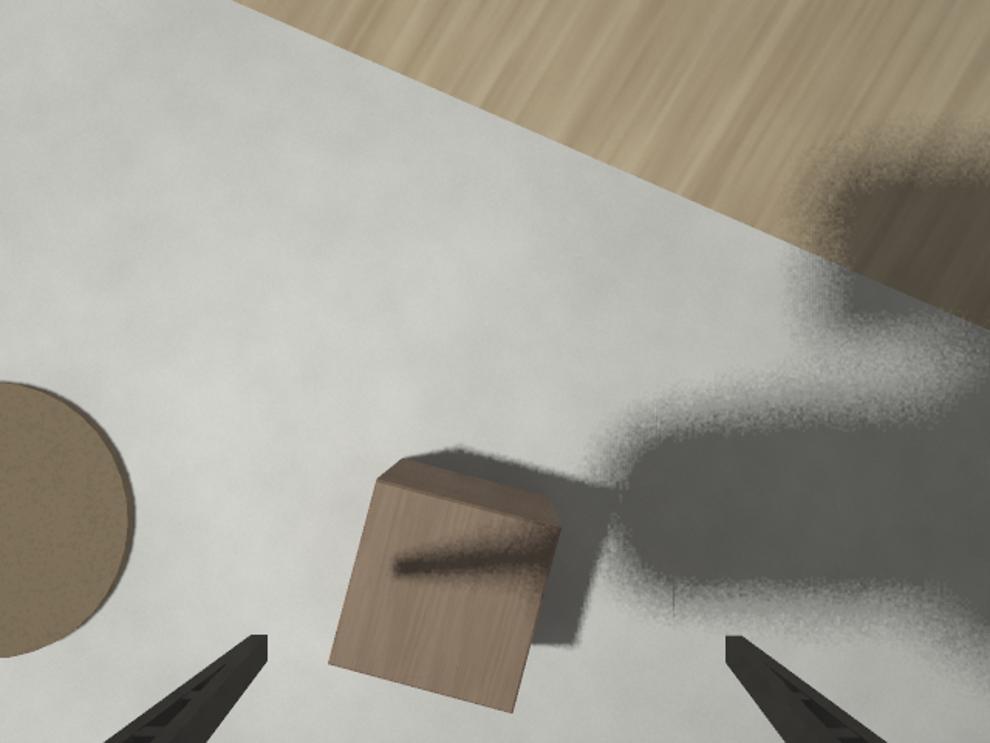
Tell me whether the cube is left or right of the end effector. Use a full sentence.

Aligning the TCP with the cube requires a shift to the left.

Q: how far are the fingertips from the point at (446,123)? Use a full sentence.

The gap between the jaw tips and the point at (446,123) is about 178 mm.

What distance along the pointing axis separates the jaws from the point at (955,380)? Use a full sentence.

Measured along the approach axis, the fingertips are short of the point at (955,380) by 104 mm.

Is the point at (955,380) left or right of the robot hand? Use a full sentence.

Horizontally, the point at (955,380) is offset from the gripper to the right.

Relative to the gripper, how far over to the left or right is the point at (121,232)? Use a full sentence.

The sideways correction needed to align the end effector with the point at (121,232) is 130 mm to the left.

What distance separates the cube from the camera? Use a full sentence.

The range from the camera to the cube is 196 mm.

